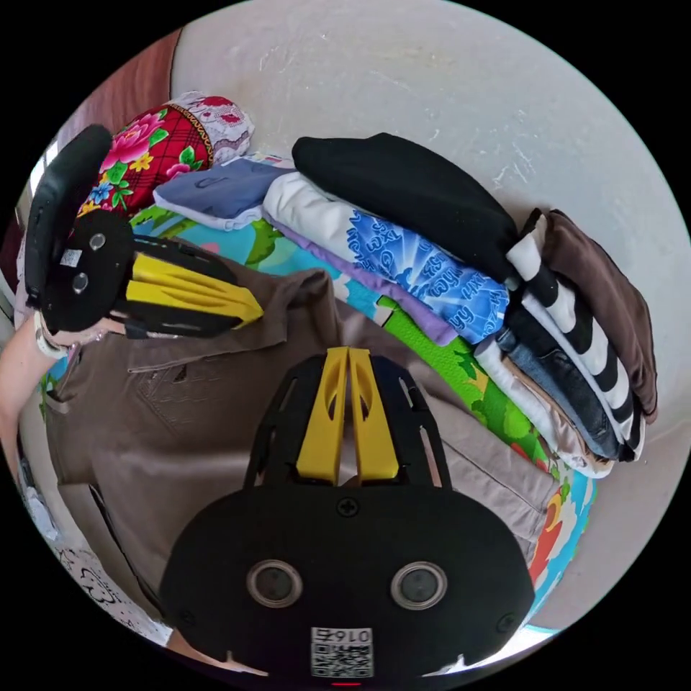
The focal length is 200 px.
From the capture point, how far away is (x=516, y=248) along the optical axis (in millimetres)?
171

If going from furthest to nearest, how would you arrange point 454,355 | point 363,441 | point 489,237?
point 454,355 → point 489,237 → point 363,441

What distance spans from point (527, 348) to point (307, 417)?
334 mm

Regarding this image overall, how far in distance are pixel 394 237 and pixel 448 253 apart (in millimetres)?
76

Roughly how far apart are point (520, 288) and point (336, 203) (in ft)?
0.96

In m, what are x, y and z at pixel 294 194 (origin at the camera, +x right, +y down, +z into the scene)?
(-0.093, -0.264, 0.274)

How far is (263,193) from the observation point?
0.36m

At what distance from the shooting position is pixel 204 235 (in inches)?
13.25

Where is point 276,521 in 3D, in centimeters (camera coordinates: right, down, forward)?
(-1.9, 4.5, 4.0)

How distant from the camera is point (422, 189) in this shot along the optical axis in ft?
0.71

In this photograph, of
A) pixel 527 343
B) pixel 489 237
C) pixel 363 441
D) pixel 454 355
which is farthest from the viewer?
pixel 454 355

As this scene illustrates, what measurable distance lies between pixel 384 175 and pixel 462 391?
0.35 meters

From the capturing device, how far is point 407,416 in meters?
0.08

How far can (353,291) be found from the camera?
0.33 meters

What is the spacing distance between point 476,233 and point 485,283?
65mm

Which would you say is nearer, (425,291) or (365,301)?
(425,291)

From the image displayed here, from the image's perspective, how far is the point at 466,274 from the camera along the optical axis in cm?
21.8

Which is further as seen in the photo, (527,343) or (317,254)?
(317,254)

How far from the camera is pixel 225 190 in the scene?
35.3cm

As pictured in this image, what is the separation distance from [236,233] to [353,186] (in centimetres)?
27.1

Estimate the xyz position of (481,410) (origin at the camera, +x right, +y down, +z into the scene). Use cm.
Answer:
(21.5, 9.6, 27.8)

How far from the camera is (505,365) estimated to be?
0.917 ft

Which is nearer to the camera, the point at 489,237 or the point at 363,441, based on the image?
the point at 363,441
